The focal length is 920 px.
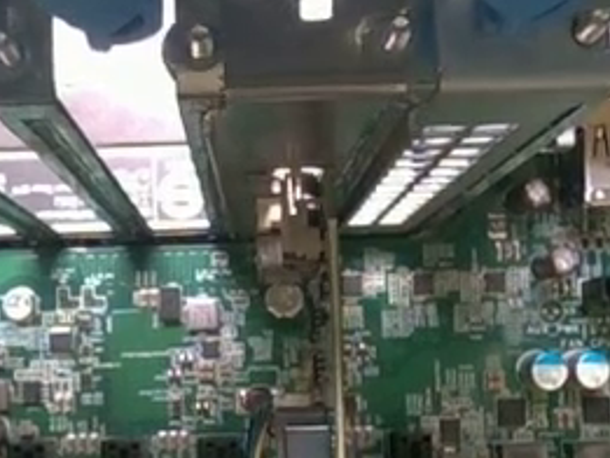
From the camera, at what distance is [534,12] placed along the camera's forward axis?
0.093m

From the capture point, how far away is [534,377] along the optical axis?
0.649 feet

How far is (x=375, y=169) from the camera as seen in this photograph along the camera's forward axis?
13.7 cm

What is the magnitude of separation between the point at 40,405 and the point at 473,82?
0.135 meters

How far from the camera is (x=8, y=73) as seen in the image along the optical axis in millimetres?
97

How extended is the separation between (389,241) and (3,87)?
123mm

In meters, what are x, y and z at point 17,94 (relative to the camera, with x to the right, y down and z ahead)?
(-0.031, -0.014, 0.098)

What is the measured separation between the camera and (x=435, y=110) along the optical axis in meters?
0.107

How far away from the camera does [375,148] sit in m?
0.125

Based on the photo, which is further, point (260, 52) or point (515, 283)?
point (515, 283)

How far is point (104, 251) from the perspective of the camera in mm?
204

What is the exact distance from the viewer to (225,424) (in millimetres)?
200

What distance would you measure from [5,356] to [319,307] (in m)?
0.071

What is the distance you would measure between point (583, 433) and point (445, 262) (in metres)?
0.048

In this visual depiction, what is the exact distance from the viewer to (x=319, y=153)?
12.6 centimetres

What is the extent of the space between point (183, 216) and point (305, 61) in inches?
4.27

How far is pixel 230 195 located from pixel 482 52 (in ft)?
0.213

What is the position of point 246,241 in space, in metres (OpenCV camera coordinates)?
(-0.013, 0.003, 0.206)

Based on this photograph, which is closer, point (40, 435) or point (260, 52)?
point (260, 52)

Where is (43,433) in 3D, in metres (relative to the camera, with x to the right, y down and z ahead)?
(-0.058, 0.045, 0.197)
